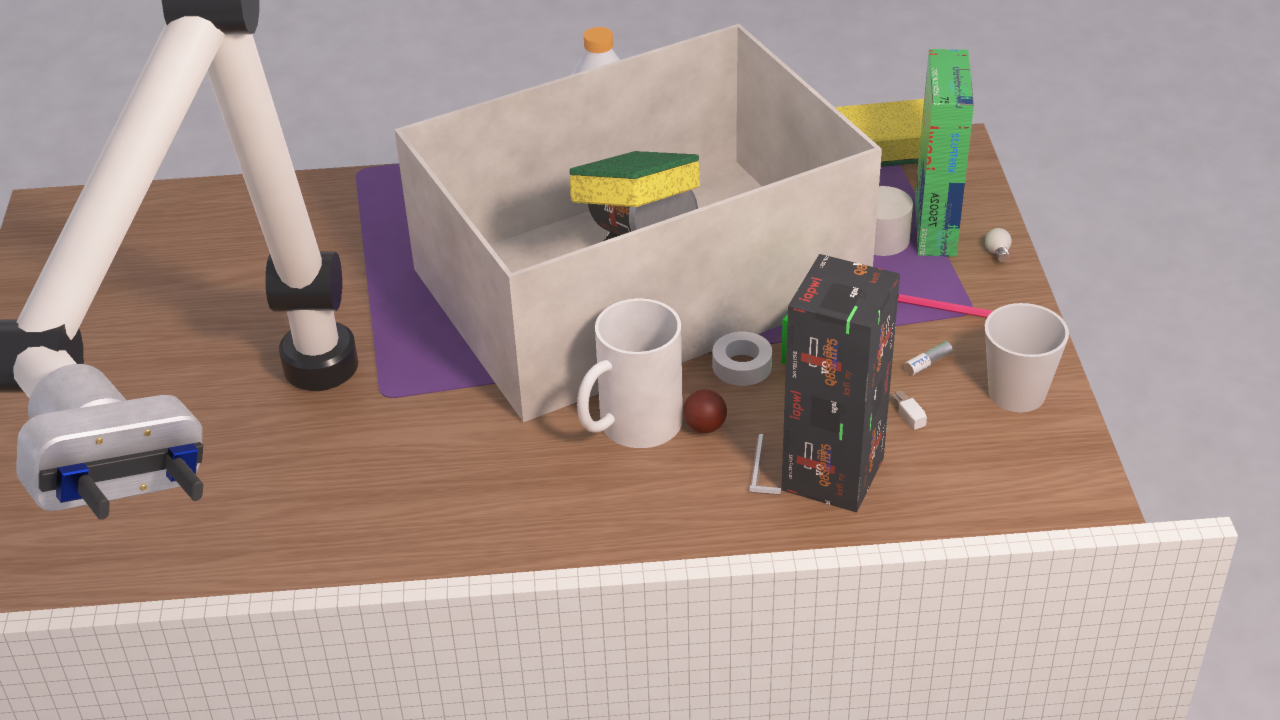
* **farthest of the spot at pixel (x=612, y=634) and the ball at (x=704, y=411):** The ball at (x=704, y=411)
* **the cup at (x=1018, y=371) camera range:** 5.2 ft
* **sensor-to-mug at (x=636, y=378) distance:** 5.0 ft
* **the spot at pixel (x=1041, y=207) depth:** 9.5 ft
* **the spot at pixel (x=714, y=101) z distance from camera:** 6.1 ft
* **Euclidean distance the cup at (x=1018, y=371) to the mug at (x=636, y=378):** 1.1 ft
